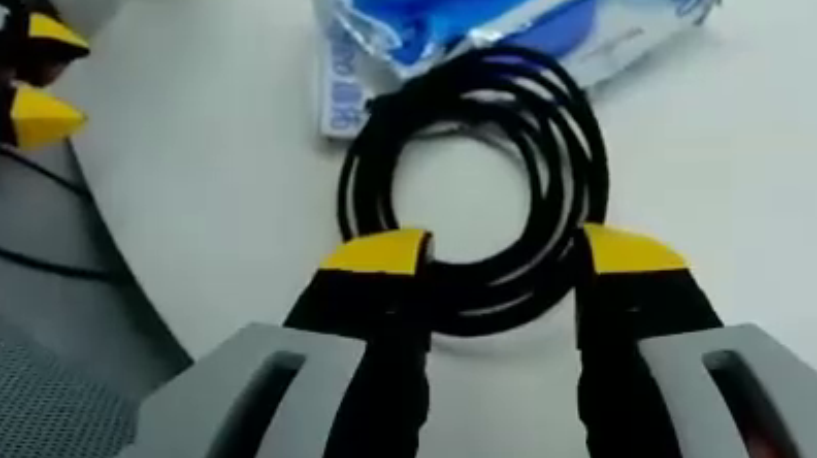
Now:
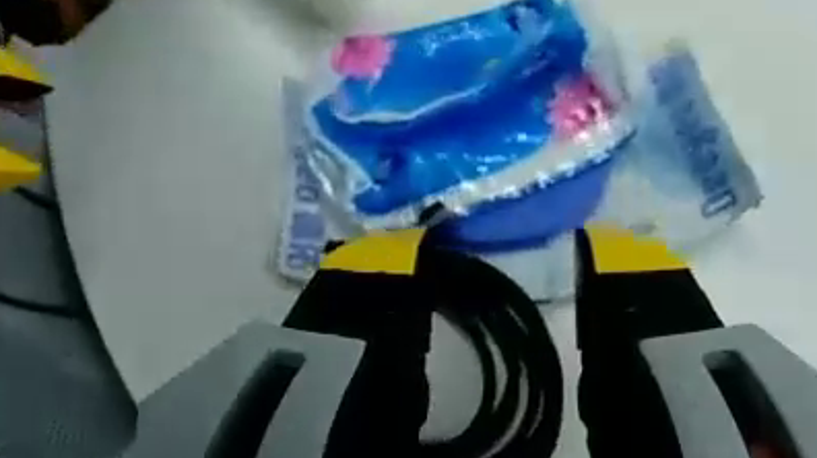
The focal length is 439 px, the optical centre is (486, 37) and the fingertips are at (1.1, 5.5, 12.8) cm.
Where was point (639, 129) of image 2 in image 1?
out of view
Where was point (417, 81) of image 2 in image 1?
out of view
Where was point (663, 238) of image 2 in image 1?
[646, 40]
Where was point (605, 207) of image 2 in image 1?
[596, 31]
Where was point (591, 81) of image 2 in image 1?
out of view
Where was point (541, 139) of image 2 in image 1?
out of view
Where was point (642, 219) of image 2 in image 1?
[628, 28]
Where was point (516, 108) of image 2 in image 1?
out of view
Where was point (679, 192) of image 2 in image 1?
[652, 7]
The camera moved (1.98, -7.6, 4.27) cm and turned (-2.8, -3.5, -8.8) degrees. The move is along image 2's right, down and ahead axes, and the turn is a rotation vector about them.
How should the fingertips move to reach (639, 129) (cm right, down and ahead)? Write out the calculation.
In image 1: out of view, so can't triangulate
Depth by eye ~ 18.3 cm
Right of the camera ~ 6.8 cm
Down from the camera ~ 4.1 cm
From the fingertips = (right, down, depth) - fingertips = (6.8, 4.1, 18.3) - (1.1, 5.5, 12.8) = (5.7, -1.4, 5.5) cm
Between the fingers? no
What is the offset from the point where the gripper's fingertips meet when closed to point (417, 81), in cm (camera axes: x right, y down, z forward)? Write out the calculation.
In image 1: out of view, so can't triangulate
Depth by eye ~ 20.8 cm
Right of the camera = (x - centre x) * depth / focal length = (417 - 486) * 20.8 / 439 = -3.3 cm
Down from the camera = (y - centre y) * depth / focal length = (81 - 37) * 20.8 / 439 = 2.1 cm
From the fingertips = (right, down, depth) - fingertips = (-3.3, 2.1, 20.8) - (1.1, 5.5, 12.8) = (-4.4, -3.4, 8.0) cm
Between the fingers? no
